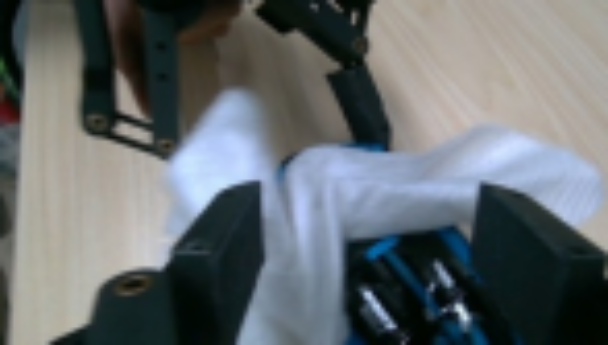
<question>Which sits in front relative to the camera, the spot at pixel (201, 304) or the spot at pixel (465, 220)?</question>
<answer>The spot at pixel (201, 304)</answer>
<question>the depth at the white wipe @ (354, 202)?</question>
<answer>About 5.2 in</answer>
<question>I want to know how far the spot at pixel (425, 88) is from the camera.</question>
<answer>About 8.3 in</answer>
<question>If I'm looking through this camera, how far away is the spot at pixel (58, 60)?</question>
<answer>About 9.5 in</answer>
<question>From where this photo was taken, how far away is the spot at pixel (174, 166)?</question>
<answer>About 5.2 in</answer>
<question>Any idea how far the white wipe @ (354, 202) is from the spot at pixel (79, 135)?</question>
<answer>About 6.2 in</answer>
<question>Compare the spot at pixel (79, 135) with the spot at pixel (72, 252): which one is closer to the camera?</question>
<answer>The spot at pixel (72, 252)</answer>
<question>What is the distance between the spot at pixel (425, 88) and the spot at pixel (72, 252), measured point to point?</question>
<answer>About 7.5 in</answer>
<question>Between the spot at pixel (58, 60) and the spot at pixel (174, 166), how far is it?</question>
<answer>About 6.4 in</answer>
